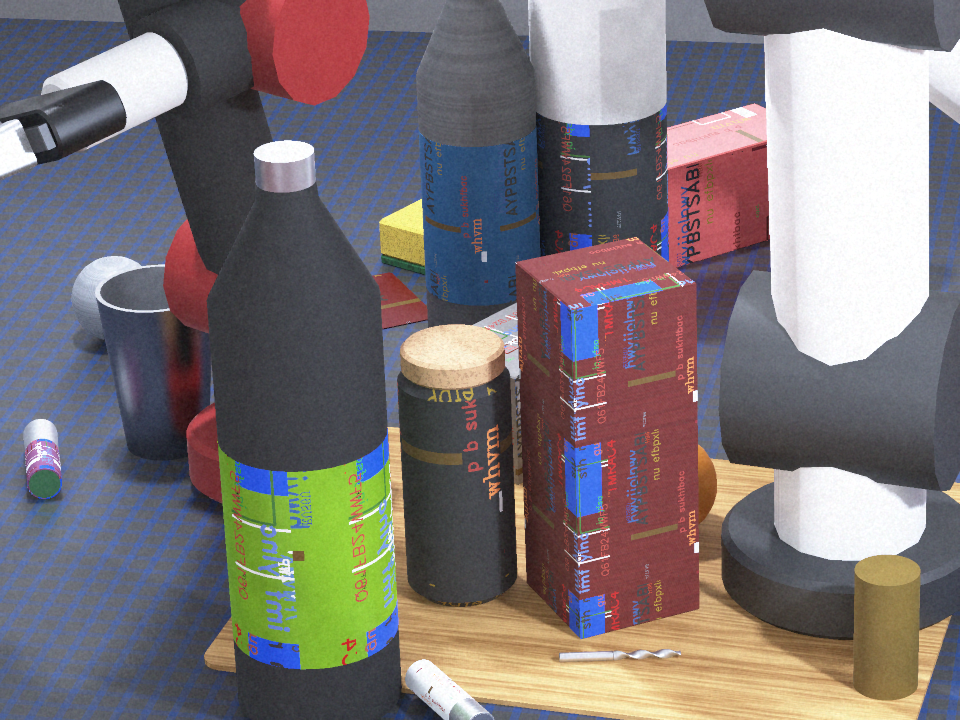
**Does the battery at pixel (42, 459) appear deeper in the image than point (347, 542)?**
Yes

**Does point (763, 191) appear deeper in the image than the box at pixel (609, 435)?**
Yes

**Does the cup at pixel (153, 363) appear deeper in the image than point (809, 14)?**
Yes

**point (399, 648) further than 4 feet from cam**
Yes

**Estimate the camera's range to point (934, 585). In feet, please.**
5.8 feet

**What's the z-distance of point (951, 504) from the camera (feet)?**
6.0 feet

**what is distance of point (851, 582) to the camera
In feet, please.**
5.8 feet

